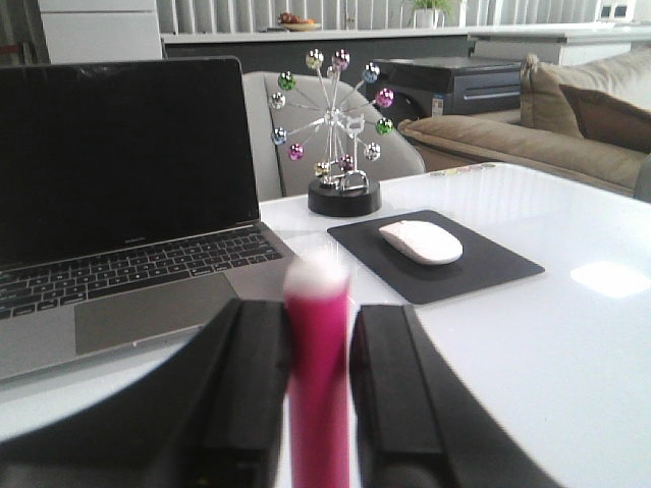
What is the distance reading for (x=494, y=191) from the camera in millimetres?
770

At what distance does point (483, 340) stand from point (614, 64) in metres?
1.673

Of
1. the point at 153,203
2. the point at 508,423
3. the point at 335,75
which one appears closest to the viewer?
the point at 508,423

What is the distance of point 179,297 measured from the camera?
18.51 inches

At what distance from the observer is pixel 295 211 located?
70.8 centimetres

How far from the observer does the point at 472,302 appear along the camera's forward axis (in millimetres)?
474

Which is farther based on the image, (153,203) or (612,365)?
(153,203)

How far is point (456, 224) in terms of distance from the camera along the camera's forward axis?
644 mm

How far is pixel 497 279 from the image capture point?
0.510 m

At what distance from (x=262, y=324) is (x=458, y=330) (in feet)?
1.169

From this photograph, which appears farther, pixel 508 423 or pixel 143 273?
pixel 143 273

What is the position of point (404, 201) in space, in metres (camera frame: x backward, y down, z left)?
(-0.736, -0.063, -0.118)

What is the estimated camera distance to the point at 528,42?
207.5 cm

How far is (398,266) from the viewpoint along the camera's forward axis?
538mm

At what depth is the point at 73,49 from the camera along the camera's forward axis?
2.728 m

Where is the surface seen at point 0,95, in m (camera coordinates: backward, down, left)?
(-0.496, -0.148, 0.324)

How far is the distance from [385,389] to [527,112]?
1747 millimetres

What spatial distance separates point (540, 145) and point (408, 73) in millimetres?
865

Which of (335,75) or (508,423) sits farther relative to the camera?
(335,75)

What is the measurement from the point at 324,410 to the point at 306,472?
1.9cm

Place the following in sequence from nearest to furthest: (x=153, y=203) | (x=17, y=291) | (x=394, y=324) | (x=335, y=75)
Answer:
(x=394, y=324)
(x=17, y=291)
(x=153, y=203)
(x=335, y=75)

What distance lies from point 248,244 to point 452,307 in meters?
0.242

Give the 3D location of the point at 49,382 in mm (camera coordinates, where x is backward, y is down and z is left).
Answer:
(-380, 103, 205)
